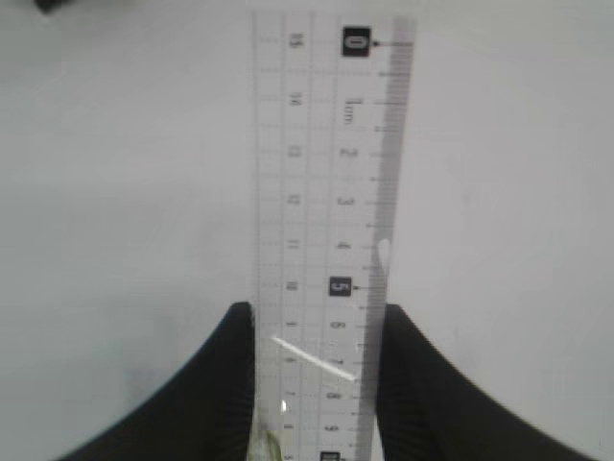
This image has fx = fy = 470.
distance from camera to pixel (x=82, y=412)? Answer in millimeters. 182 mm
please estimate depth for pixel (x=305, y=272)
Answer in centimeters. 11.2 cm
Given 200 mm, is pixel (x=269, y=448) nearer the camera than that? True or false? true
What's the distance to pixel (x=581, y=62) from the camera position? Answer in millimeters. 282 mm
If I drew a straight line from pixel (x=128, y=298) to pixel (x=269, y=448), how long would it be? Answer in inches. 3.7 in
